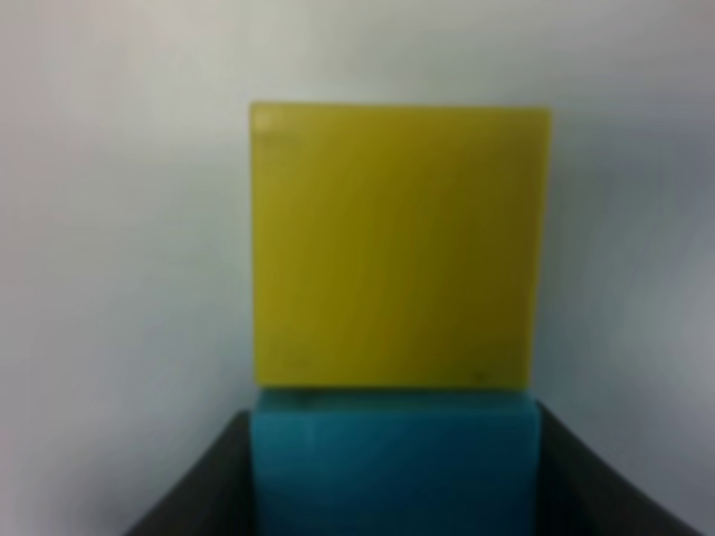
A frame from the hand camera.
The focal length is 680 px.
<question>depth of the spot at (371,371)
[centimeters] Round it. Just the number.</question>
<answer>10</answer>
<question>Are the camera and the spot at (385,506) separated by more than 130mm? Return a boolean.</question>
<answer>false</answer>
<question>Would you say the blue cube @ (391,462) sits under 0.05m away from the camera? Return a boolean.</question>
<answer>false</answer>
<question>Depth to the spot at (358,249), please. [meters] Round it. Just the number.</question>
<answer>0.10</answer>
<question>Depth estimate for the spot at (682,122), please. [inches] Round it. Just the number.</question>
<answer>5</answer>
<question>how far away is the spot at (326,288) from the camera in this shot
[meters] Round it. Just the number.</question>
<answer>0.10</answer>
